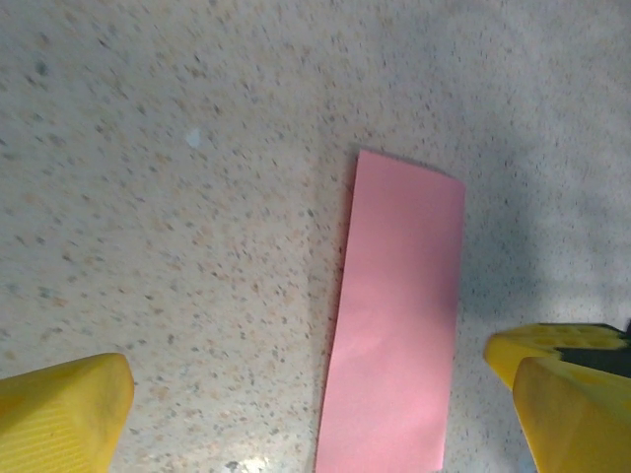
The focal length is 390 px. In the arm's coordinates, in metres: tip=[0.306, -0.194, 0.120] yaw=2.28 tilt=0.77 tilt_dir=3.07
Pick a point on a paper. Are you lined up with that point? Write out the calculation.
Paper: pixel (386, 396)
Where the gripper would land if lowered vertically: (195, 316)
Gap right in the image ≈ 0.123 m
Gap up in the image ≈ -0.062 m
Image right, in the arm's axes = (cos(yaw), sin(yaw)) = (cos(2.28), sin(2.28)) = (-0.651, 0.759)
Image up, in the arm's axes = (-sin(yaw), cos(yaw)) = (-0.759, -0.651)
Move = gap right · image right + gap up · image up = 0.123 · (-0.651, 0.759) + (-0.062) · (-0.759, -0.651) = (-0.033, 0.134) m
Goal = tip + move = (0.306, -0.194) + (-0.033, 0.134) = (0.273, -0.060) m
Distance to move = √((-0.033)² + 0.134²) = 0.138 m
Lined up (within 0.02 m)? 0.138 ≥ 0.02, so no
